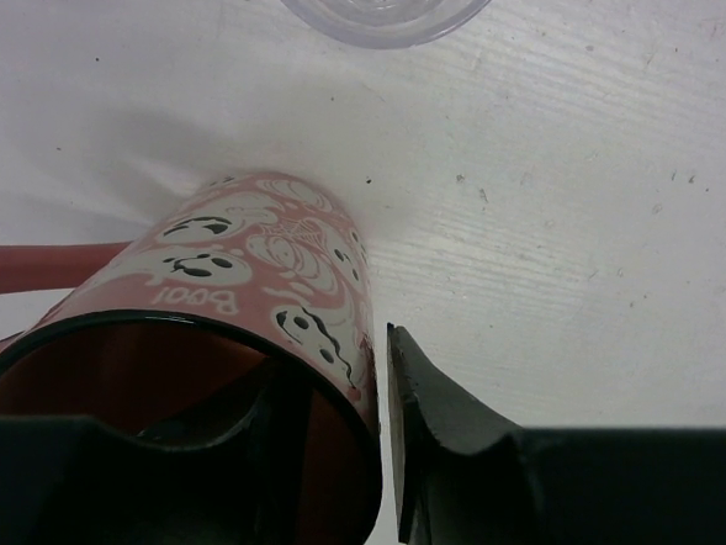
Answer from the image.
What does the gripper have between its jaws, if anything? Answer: The wall of the pink mug
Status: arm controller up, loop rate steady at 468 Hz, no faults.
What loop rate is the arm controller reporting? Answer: The loop rate is 468 Hz.
closer one? pixel x=586, y=336 / the pink-red cup @ x=256, y=262 Answer: pink-red cup @ x=256, y=262
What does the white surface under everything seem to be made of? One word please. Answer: Wood
What's the depth to pixel x=577, y=370? Give it in inches. Answer: 9.0
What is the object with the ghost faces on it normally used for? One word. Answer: Drinking
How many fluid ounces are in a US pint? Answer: 16 fluid ounces
what is distance of pixel x=233, y=286 to the camera
Give it in inches. Answer: 3.7
